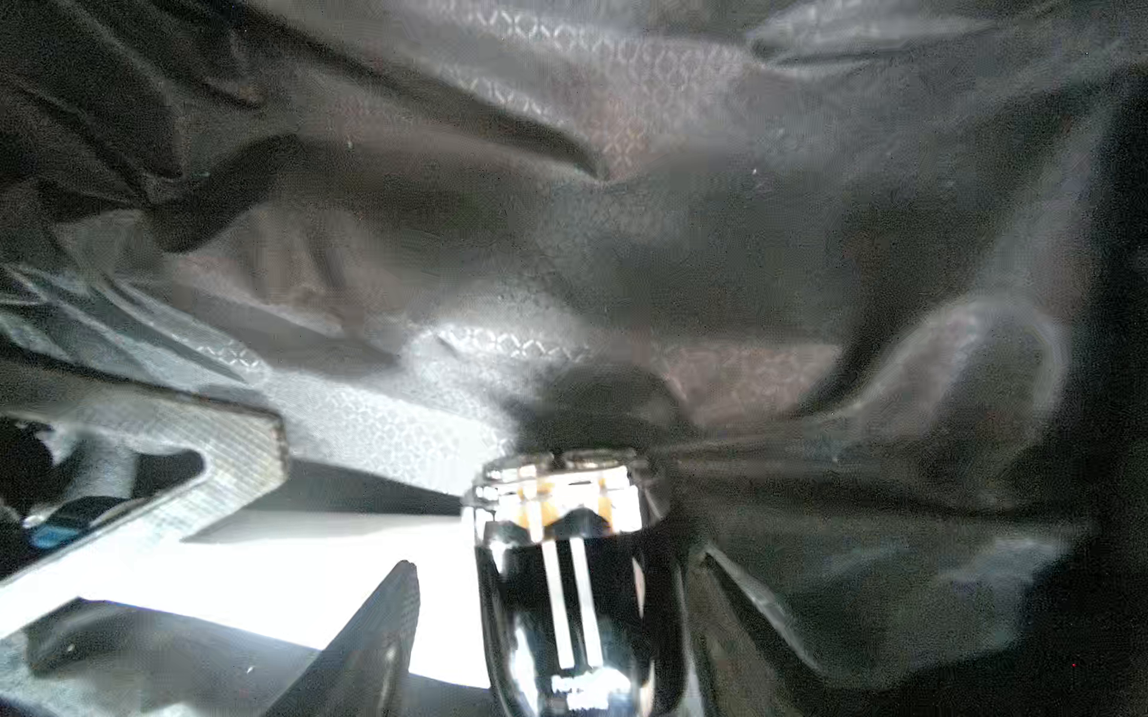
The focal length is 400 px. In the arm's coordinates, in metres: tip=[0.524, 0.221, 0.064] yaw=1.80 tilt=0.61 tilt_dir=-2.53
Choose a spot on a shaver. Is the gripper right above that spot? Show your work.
Shaver: pixel (580, 584)
Spot straight below the gripper: (541, 580)
Error right in the picture ≈ 0.009 m
Error up in the picture ≈ 0.000 m
Picture right, in the arm's axes = (cos(yaw), sin(yaw)) = (cos(1.80), sin(1.80)) = (-0.227, 0.974)
Picture up, in the arm's axes = (-sin(yaw), cos(yaw)) = (-0.974, -0.227)
Move = error right · picture right + error up · picture up = 0.009 · (-0.227, 0.974) + 0.000 · (-0.974, -0.227) = (-0.002, 0.009) m
Goal = tip + move = (0.524, 0.221) + (-0.002, 0.009) = (0.522, 0.230) m
Distance to move = √((-0.002)² + 0.009²) = 0.009 m
Lined up (within 0.02 m)? 0.009 < 0.02, so yes
